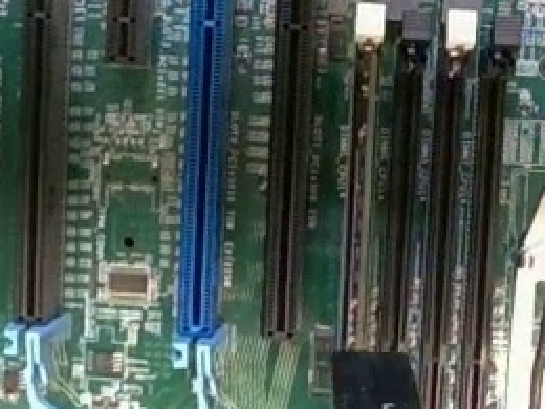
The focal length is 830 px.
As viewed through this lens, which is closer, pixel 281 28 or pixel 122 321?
pixel 281 28

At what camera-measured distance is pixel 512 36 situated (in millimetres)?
181

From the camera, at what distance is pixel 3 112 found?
0.210 m

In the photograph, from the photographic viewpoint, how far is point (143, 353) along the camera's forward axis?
216 mm

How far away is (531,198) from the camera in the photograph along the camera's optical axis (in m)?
0.203

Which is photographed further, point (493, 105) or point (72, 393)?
point (72, 393)

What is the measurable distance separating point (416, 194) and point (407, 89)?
1.02 inches

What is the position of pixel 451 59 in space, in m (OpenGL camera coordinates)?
(0.043, 0.034, -0.192)

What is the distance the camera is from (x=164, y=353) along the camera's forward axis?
0.215m

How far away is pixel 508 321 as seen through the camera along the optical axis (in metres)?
0.207

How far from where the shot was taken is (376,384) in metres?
0.142

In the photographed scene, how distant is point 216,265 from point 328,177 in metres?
0.035

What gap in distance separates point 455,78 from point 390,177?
29 millimetres

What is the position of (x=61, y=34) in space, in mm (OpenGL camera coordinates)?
(-52, 42, -203)

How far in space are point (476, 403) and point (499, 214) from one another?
1.86 inches

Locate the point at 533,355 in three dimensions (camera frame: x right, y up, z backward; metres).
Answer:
(0.065, -0.037, -0.206)

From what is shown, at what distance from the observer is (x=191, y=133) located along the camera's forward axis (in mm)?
199

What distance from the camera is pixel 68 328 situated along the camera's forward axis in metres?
0.215

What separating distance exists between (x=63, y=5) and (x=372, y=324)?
11.0 centimetres

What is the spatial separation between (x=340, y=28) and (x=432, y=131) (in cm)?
3.4
